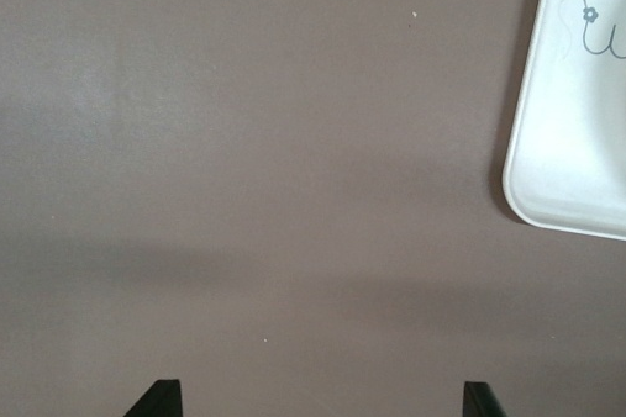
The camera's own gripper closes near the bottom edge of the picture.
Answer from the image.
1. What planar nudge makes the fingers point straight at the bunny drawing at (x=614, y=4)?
0.186 m to the right / 0.198 m up
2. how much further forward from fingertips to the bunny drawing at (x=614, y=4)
about 0.172 m
